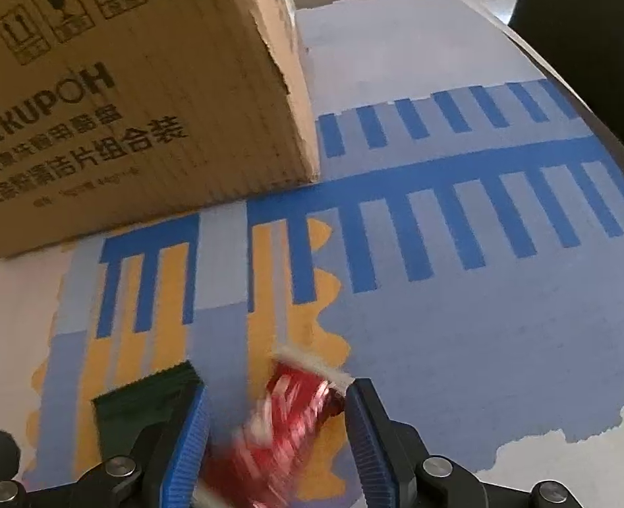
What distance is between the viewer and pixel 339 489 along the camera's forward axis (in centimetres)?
11.6

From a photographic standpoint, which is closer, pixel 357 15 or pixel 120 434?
pixel 120 434

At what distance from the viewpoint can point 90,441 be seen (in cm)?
14.1

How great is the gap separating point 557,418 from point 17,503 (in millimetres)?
154

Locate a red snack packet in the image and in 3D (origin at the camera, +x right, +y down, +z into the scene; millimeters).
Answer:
[285,433], at (-7, 55, 115)

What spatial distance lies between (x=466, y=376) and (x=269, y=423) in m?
0.068

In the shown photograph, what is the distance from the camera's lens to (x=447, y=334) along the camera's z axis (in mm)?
139

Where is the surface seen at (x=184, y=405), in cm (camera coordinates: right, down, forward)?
(-3.3, 4.0, 9.9)

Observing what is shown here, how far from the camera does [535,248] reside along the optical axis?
149mm

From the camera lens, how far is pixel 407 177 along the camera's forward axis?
0.604ft

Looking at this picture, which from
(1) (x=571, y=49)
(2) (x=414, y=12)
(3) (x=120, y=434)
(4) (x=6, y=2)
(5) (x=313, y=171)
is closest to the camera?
(4) (x=6, y=2)

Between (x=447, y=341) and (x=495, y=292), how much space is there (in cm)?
2.8

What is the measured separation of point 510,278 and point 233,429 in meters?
0.119

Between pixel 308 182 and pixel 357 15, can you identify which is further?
pixel 357 15

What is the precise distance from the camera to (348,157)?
20.0 cm

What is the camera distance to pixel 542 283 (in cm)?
14.1

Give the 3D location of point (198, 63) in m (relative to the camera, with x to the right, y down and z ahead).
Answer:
(-0.039, -0.069, 0.129)

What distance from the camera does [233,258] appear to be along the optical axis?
0.179m
